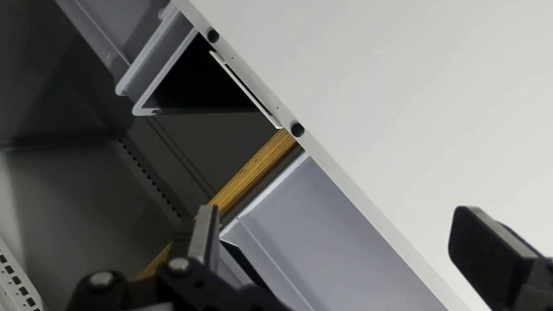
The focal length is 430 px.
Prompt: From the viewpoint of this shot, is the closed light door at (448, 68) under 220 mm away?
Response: no

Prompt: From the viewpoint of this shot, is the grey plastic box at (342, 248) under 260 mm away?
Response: no

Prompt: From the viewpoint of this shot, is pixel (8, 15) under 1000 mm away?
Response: yes

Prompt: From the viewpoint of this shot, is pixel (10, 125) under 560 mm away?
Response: no

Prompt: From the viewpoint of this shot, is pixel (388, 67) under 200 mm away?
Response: no

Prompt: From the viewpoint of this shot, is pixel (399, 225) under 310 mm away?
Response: no

